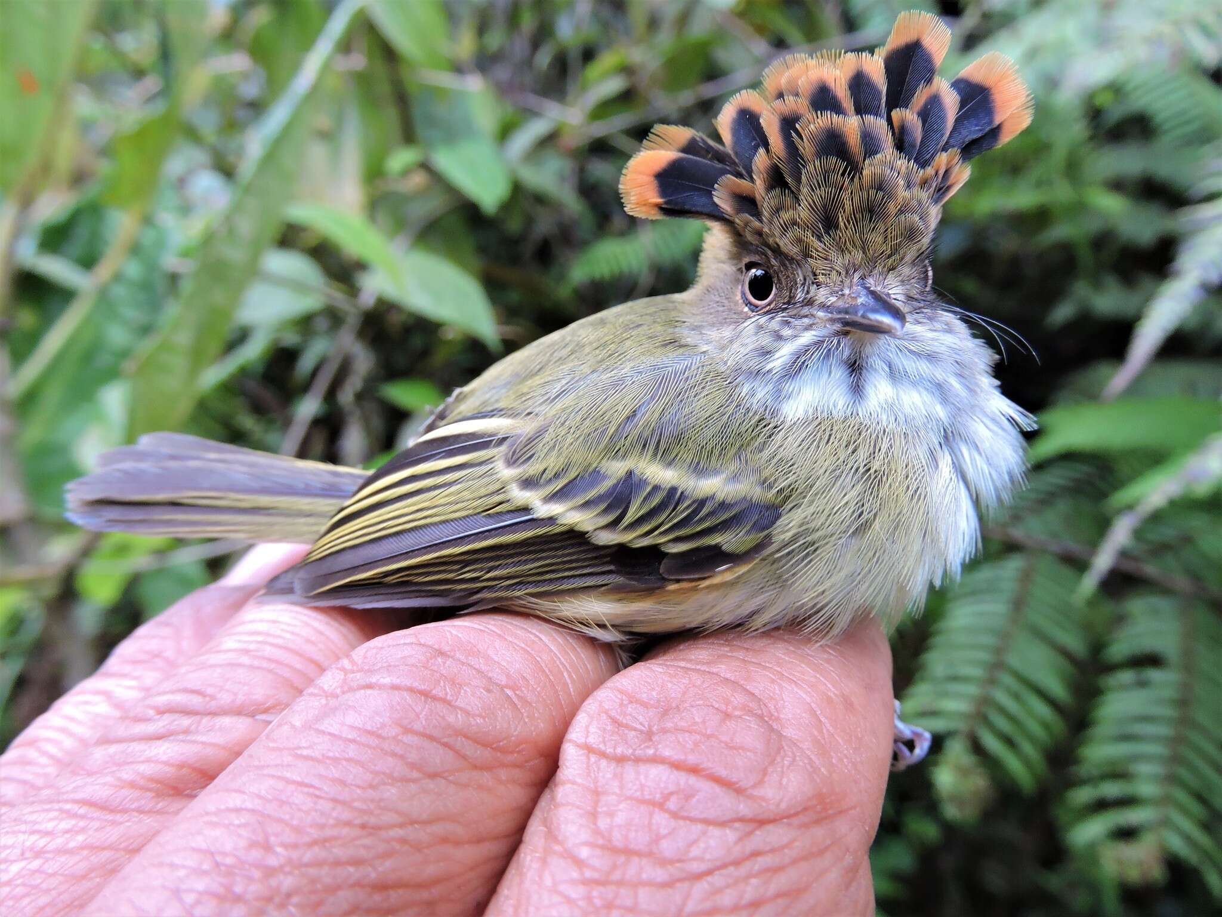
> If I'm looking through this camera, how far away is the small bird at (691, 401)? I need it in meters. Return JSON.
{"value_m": 0.077}
